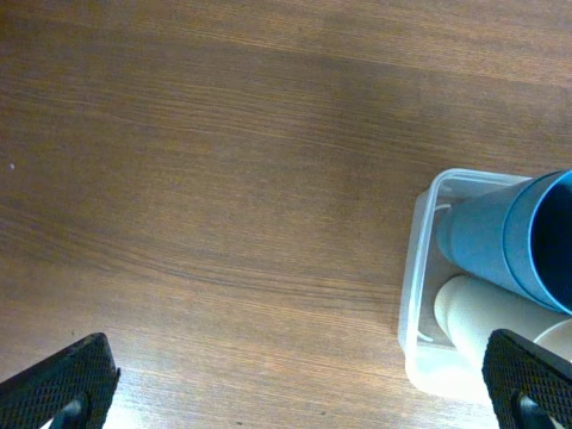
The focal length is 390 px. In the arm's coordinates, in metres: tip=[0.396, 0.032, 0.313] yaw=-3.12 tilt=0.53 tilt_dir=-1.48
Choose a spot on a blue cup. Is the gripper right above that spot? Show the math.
Blue cup: at (571, 237)
Spot straight below the gripper: (314, 269)
Offset right in the image ≈ 0.197 m
Offset up in the image ≈ 0.033 m
Image right, in the arm's axes = (cos(yaw), sin(yaw)) = (cos(-3.12), sin(-3.12)) = (-1.000, -0.022)
Image up, in the arm's axes = (-sin(yaw), cos(yaw)) = (0.022, -1.000)
Move = offset right × image right + offset up × image up = 0.197 × (-1.000, -0.022) + 0.033 × (0.022, -1.000) = (-0.196, -0.037) m
Goal = tip + move = (0.396, 0.032) + (-0.196, -0.037) = (0.200, -0.005) m
Length of the move = √((-0.196)² + (-0.037)²) = 0.199 m
Lined up (within 0.02 m)? 0.199 ≥ 0.02, so no
